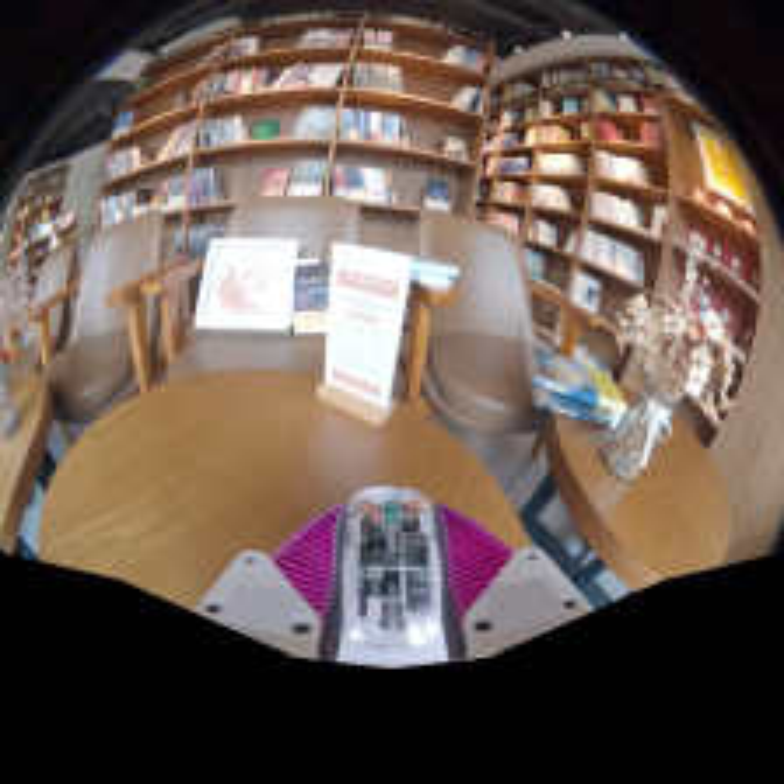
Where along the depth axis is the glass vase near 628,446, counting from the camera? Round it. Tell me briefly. Close to 14 inches.
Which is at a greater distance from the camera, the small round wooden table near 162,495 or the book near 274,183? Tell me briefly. the book
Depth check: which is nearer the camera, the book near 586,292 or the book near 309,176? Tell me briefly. It's the book near 309,176.
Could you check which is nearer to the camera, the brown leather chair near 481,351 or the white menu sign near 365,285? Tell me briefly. That's the white menu sign.
